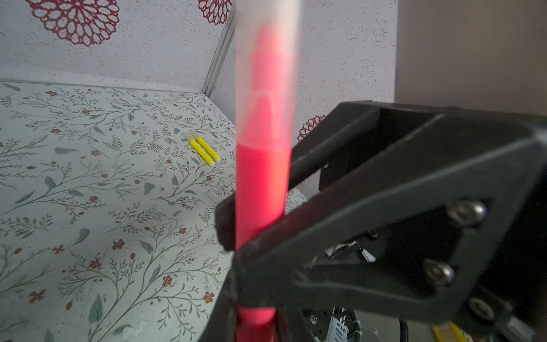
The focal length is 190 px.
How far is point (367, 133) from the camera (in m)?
0.084
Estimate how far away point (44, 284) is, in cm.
24.1
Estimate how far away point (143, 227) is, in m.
0.349
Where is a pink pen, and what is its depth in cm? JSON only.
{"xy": [266, 36], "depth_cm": 4.4}
